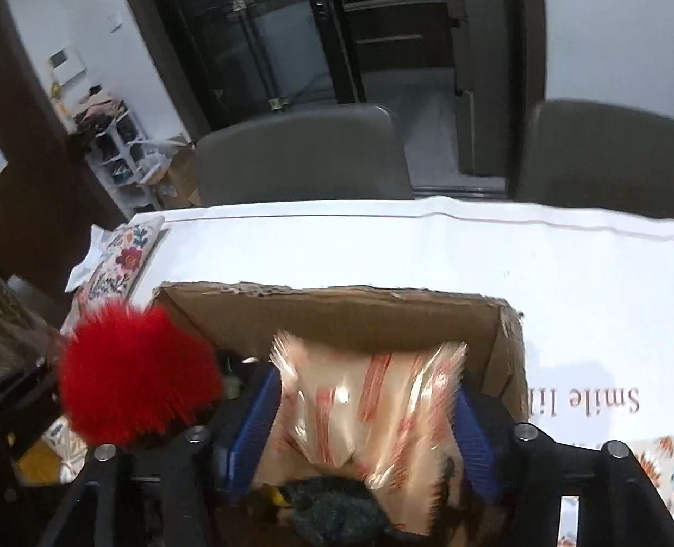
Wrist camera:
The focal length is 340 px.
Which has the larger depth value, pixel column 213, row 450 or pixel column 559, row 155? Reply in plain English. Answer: Pixel column 559, row 155 is farther.
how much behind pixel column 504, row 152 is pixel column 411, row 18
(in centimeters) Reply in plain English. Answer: 81.8 cm.
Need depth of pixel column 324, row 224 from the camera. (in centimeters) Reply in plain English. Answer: The depth is 44.6 cm.
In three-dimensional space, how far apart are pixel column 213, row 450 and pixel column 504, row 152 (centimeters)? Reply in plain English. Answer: Estimated: 161.9 cm.
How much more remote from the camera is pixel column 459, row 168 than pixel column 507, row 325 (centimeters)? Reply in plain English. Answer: Looks like 142.5 cm.
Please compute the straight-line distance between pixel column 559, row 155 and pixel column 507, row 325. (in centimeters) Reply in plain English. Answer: Close to 35.9 cm.
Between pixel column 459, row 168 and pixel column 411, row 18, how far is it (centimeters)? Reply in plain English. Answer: Around 172.1 cm, point to point.
